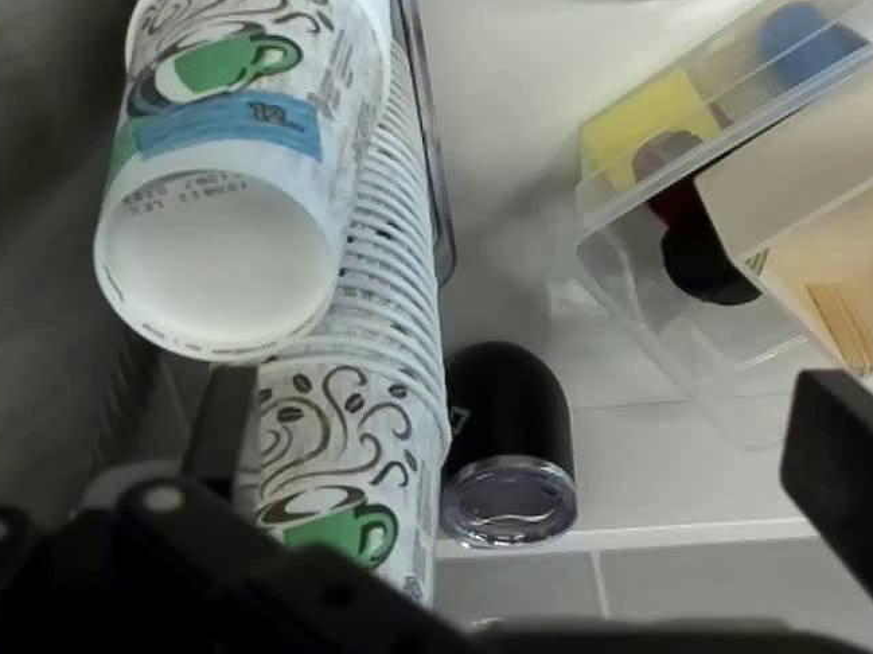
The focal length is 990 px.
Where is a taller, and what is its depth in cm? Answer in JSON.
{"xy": [345, 442], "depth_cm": 30.3}
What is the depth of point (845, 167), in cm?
43.2
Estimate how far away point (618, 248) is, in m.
0.511
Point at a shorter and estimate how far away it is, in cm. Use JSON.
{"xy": [253, 119], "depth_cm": 24.0}
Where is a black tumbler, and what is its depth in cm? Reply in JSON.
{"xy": [509, 423], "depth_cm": 58.4}
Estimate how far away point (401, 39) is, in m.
0.410
